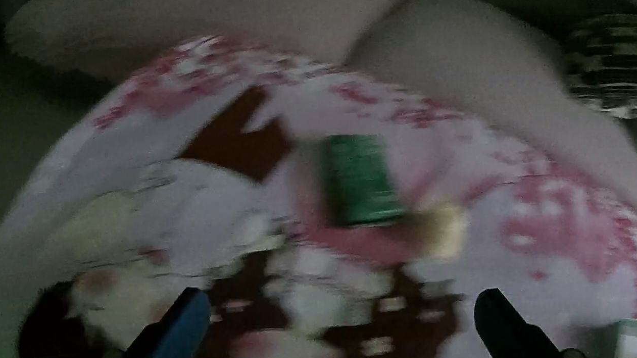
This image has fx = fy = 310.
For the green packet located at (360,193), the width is 1.9 inches.
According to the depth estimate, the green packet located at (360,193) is 8.5 inches from the camera.
